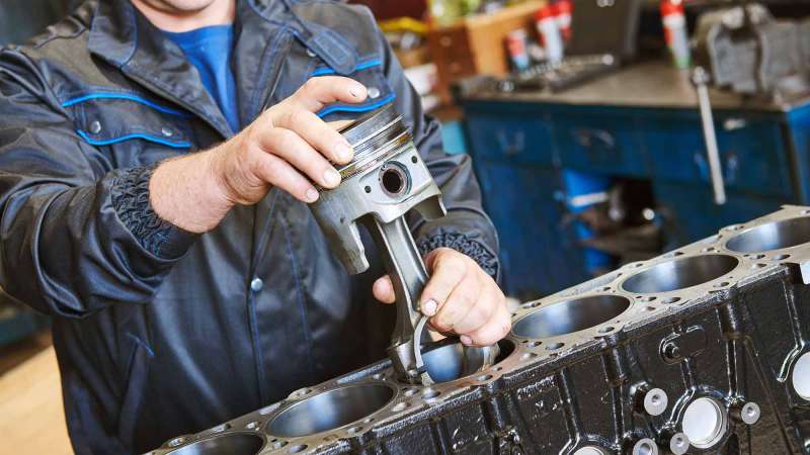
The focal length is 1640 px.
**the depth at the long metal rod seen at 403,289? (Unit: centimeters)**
173

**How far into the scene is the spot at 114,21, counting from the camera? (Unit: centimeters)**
210

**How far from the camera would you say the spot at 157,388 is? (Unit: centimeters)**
210

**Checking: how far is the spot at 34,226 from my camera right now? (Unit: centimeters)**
183

